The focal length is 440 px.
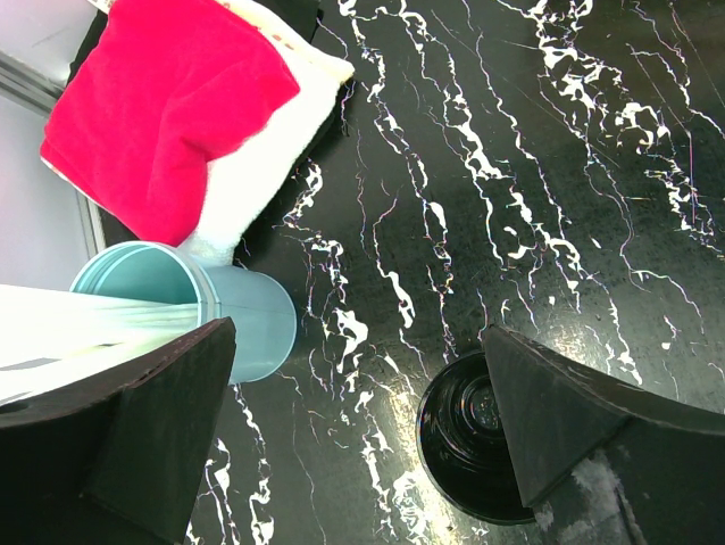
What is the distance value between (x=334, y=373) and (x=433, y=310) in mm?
107

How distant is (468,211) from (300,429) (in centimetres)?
25.0

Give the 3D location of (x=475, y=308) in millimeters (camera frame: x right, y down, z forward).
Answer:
(98, 31, 382)

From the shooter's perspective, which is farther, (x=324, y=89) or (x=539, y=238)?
(x=324, y=89)

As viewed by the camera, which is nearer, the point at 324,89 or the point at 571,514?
the point at 571,514

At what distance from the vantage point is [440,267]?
39.4 cm

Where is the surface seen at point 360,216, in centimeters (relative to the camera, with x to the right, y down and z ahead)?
(-0.1, -5.2, 41.8)

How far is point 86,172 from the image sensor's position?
44.8cm

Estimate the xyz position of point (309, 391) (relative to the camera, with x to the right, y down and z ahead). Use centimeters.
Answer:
(-4.8, 11.0, 40.7)

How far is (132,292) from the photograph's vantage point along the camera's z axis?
33.6 centimetres

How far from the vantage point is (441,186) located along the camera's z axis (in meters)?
0.404

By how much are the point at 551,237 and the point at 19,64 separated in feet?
1.991

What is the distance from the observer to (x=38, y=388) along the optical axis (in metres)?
0.255

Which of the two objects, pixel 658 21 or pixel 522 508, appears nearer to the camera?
pixel 522 508

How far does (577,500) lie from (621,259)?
327 millimetres

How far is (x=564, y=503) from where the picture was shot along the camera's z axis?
91mm

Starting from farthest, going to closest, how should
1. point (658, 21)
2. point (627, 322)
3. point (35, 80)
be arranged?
1. point (35, 80)
2. point (658, 21)
3. point (627, 322)

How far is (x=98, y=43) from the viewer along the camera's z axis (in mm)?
487

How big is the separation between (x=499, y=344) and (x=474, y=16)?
39.3 cm

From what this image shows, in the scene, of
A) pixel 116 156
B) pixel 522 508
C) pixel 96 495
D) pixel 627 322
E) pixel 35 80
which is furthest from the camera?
pixel 35 80

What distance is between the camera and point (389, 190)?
41.5 cm

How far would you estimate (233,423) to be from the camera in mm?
420
